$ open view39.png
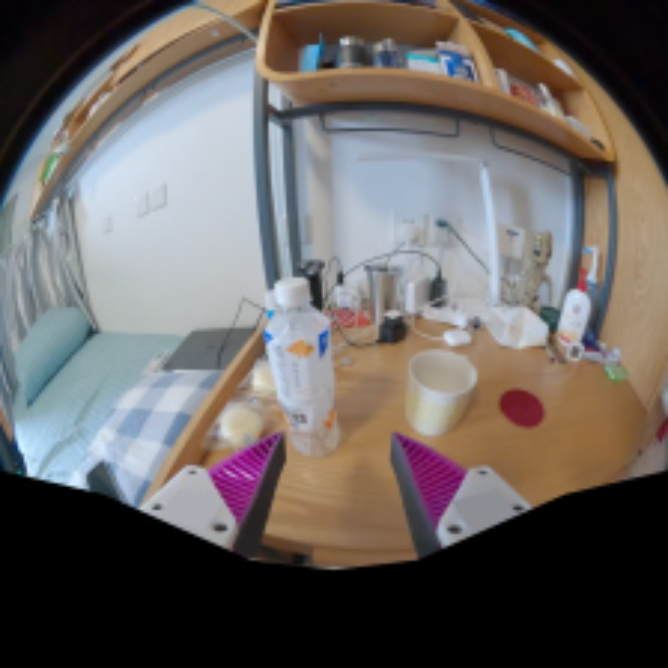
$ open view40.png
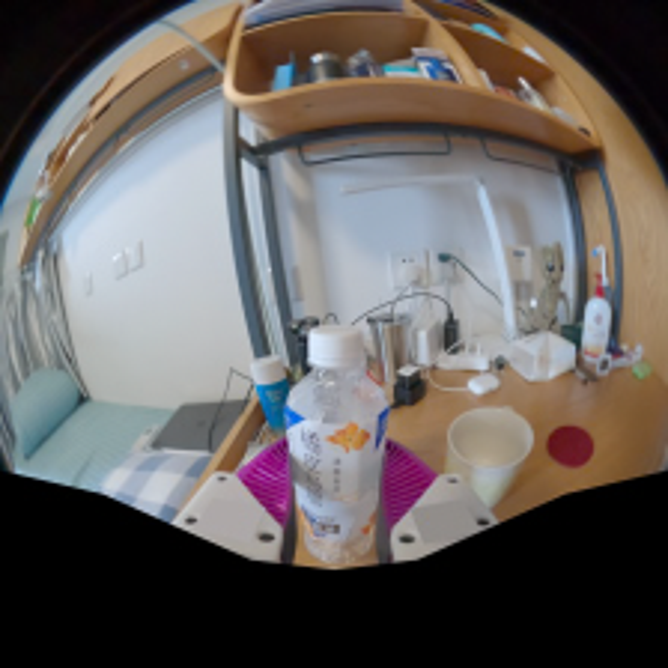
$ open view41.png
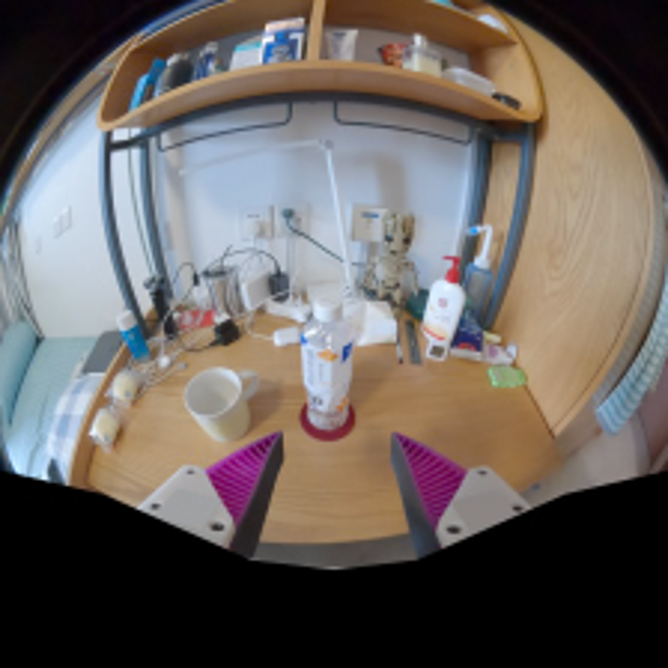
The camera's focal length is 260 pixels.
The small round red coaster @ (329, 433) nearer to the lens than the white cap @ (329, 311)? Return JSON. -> {"result": false}
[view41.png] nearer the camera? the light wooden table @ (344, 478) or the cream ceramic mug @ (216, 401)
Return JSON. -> {"result": "light wooden table"}
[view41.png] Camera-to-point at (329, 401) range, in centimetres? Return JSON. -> {"result_cm": 31.1}
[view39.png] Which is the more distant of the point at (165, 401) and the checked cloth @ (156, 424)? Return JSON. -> {"result": "point at (165, 401)"}
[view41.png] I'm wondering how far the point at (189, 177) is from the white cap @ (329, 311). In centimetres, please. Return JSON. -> {"result_cm": 54.6}
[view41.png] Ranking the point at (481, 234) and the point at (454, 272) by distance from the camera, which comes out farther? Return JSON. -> {"result": "point at (481, 234)"}
